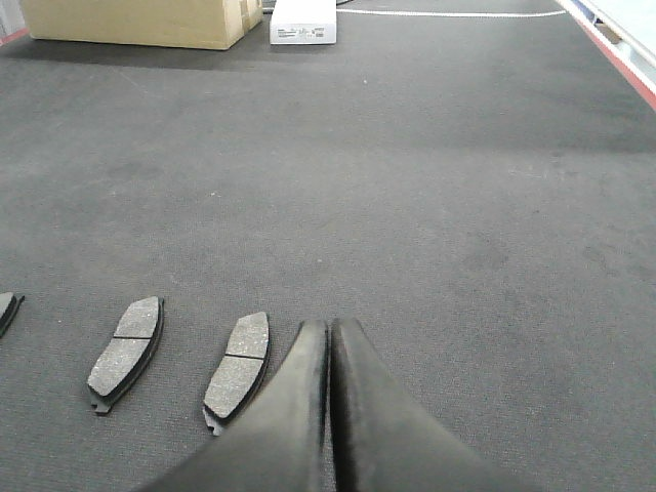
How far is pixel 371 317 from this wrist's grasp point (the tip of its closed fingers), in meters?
0.332

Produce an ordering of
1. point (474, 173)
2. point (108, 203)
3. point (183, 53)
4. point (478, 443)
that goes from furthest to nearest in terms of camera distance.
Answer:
1. point (183, 53)
2. point (474, 173)
3. point (108, 203)
4. point (478, 443)

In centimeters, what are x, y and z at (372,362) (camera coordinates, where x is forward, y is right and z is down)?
(9.6, 0.9, 2.5)

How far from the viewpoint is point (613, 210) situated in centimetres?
57.6

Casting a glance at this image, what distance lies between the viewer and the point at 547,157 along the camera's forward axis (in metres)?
0.680

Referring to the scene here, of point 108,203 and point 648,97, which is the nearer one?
point 108,203

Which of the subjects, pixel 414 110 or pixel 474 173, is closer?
pixel 474 173

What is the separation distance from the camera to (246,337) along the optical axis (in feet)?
1.352

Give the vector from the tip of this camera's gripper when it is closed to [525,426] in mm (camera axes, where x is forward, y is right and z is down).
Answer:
(240, 140, 110)

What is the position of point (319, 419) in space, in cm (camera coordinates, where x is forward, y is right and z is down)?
(8.6, -0.1, 3.2)

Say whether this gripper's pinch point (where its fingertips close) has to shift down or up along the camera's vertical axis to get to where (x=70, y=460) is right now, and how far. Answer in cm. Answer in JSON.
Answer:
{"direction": "down", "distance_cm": 12.7}

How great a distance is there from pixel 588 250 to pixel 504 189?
0.130 metres

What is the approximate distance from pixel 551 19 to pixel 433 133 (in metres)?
0.700

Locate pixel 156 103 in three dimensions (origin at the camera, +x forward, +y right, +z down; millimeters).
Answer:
(839, -281, -209)

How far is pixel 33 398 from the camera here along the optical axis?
386 millimetres

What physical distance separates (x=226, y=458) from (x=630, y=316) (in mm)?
472

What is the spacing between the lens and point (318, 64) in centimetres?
98.8

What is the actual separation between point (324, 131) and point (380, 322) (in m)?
0.385

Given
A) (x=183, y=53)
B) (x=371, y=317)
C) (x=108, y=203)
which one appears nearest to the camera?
(x=371, y=317)

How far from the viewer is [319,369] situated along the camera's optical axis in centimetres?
9.4

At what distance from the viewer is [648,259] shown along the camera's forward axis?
1.659ft

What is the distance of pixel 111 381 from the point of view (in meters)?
0.383

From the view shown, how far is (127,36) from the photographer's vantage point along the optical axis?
1080 mm

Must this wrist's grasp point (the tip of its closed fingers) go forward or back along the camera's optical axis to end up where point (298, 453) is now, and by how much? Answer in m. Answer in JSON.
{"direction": "back", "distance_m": 0.054}

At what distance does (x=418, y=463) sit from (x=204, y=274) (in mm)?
451

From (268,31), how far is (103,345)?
927mm
